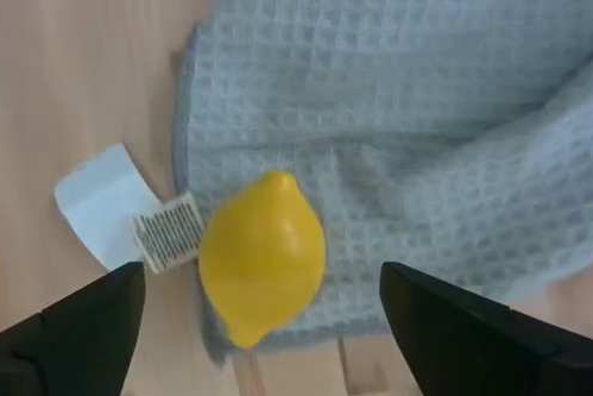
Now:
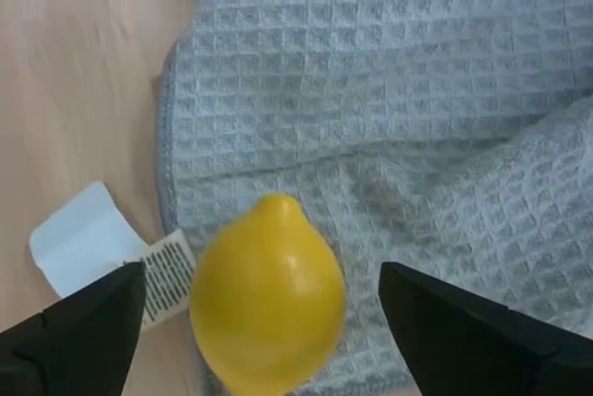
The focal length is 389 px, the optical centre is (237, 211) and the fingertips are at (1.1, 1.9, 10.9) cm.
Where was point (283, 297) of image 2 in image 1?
[277, 259]
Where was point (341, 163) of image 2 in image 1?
[332, 146]
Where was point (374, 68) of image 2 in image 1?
[370, 68]
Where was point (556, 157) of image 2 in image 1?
[505, 160]
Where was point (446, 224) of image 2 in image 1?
[412, 205]
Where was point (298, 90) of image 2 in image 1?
[303, 81]
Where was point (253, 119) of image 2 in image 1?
[261, 101]
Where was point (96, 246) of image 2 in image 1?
[115, 201]
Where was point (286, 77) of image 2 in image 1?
[294, 68]
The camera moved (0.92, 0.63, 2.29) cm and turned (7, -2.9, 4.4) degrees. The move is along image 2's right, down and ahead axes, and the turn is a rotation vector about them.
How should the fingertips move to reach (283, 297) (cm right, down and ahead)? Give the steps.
Same point in image 1: (277, 259)
Lens distortion: small
Corrected for the turn = (277, 259) rotated by (-7, 2.9, -4.4) degrees = (304, 305)
Shift in x = 304 − 283 = 21 px
Pixels from centre = 304 − 237 = 67 px
Depth = (focal length × move right − pixels from centre × move ahead) / shift = (389 × 0.92 − 67 × 2.29) / 21 = (357.88 − 153.43) / 21 = 204.45 / 21 = 9.7 cm
Right of the camera = (x − centre x) × depth / focal length = (283 − 237) × 9.7 / 389 = 1.1 cm
Down from the camera = (y − centre y) × depth / focal length = (297 − 211) × 9.7 / 389 = 2.1 cm
Offset = (right, down, depth) − fingertips = (1.1, 2.1, 9.7) − (1.1, 1.9, 10.9) = (0.0, 0.2, -1.2) cm
Between the fingers? yes
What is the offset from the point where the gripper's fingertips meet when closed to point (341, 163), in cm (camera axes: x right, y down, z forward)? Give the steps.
Same point in image 1: (332, 146)
Lens distortion: small
Corrected for the turn = (332, 146) rotated by (-7, 2.9, -4.4) degrees = (348, 186)
Shift in y = 186 − 163 = 23 px
Pixels from centre = 186 − 211 = -25 px
Depth = (focal length × move down − pixels from centre × move ahead) / shift = (389 × 0.63 − (-25) × 2.29) / 23 = (245.07 − (-57.25)) / 23 = 302.32 / 23 = 13.1 cm
Right of the camera = (x − centre x) × depth / focal length = (341 − 237) × 13.1 / 389 = 3.5 cm
Down from the camera = (y − centre y) × depth / focal length = (163 − 211) × 13.1 / 389 = -1.6 cm
Offset = (right, down, depth) − fingertips = (3.5, -1.6, 13.1) − (1.1, 1.9, 10.9) = (2.4, -3.5, 2.2) cm
Between the fingers? no
